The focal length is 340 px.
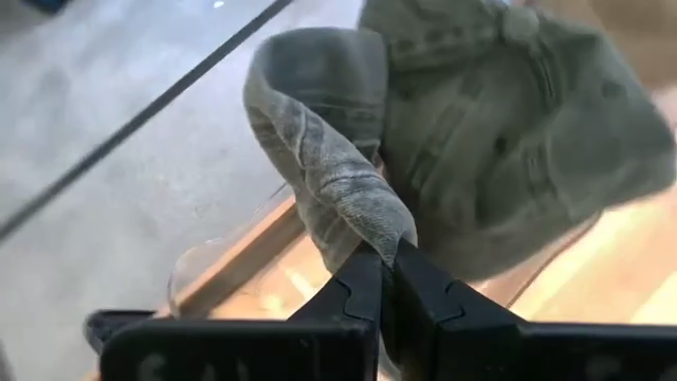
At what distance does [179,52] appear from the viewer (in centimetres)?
164.2

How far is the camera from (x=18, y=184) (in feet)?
4.87

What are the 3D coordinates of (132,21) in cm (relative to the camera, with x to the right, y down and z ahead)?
(-109.5, -90.4, 177.8)

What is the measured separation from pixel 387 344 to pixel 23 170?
2.02 m

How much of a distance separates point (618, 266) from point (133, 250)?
142.1cm

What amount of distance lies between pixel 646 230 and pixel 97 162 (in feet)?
5.77

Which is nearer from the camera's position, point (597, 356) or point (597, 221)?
point (597, 356)

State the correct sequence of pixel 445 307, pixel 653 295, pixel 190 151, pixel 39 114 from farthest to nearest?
pixel 39 114 > pixel 190 151 > pixel 653 295 > pixel 445 307

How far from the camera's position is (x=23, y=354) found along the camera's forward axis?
47.06 inches

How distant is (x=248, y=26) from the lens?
64.46 inches

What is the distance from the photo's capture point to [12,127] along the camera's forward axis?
162.6 cm

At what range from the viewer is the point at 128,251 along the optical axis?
1.28m

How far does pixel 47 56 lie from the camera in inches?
70.07

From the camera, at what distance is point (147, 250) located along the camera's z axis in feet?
4.14

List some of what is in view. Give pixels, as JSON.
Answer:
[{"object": "crown", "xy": [529, 116]}]

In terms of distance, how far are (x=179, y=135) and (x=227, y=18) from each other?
67.7 centimetres

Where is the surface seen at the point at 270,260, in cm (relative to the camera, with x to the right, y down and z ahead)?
(-6.8, 6.4, 32.7)

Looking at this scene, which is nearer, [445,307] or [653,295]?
[445,307]
